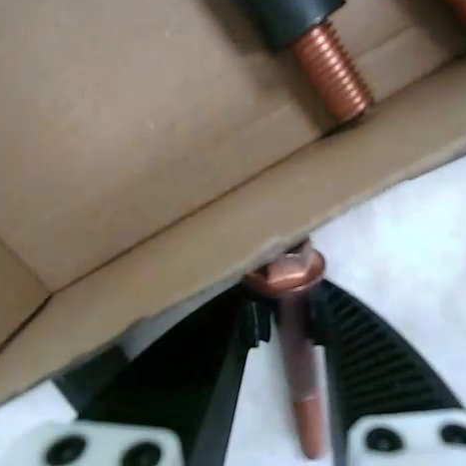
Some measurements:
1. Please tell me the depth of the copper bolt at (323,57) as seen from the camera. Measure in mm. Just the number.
97
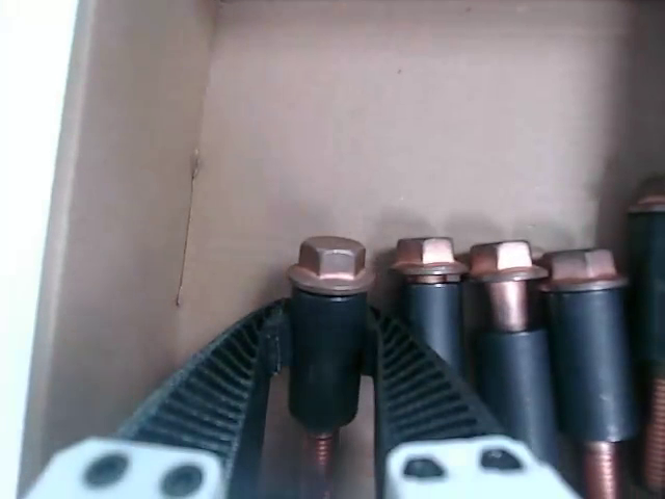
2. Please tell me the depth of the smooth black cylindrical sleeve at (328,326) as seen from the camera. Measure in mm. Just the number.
121
